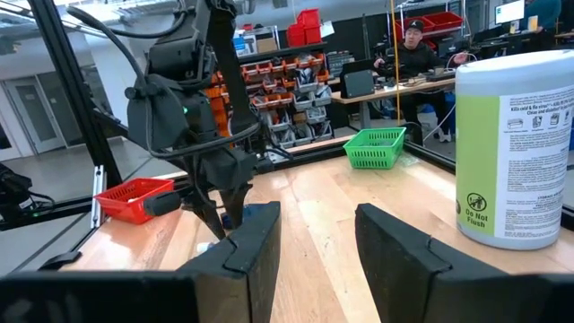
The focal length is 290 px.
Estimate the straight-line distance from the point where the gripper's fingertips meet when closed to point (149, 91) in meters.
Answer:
0.258

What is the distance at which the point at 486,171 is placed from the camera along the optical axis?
1.066 feet

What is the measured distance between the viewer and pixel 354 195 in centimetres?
54.8

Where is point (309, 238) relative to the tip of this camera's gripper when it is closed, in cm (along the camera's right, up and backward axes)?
(2.2, -9.4, -32.9)

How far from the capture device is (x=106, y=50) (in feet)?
14.515

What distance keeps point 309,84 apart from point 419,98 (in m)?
1.306

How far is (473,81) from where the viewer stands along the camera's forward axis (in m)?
0.310

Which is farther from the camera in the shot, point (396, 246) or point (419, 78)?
point (419, 78)

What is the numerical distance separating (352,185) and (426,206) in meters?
0.160

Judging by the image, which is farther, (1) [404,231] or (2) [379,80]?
(2) [379,80]

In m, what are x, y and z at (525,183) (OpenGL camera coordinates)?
(0.253, -0.022, -0.308)

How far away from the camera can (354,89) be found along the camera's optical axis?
2.309m

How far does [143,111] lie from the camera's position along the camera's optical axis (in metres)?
0.298

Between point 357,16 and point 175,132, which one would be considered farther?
point 357,16

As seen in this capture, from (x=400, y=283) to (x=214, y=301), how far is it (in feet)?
0.157

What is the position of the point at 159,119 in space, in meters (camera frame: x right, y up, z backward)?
(-0.133, 0.045, -0.299)

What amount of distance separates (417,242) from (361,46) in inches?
210.87

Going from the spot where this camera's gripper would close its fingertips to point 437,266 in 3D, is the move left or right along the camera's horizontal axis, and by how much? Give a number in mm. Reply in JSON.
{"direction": "right", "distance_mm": 20}

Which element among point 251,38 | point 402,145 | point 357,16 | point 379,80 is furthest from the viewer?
point 357,16

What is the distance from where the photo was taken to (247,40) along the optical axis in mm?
2274

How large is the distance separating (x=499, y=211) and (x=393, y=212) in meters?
0.155

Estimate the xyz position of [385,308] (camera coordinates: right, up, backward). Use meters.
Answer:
(0.026, -0.039, -0.079)

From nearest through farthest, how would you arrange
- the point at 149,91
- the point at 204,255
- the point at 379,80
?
the point at 204,255, the point at 149,91, the point at 379,80

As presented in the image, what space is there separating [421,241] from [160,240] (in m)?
0.527

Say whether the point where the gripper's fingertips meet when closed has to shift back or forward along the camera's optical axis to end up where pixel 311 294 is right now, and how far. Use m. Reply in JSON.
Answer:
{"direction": "forward", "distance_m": 0.220}

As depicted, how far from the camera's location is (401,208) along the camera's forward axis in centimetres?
47.2

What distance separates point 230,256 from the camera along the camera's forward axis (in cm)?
6.5
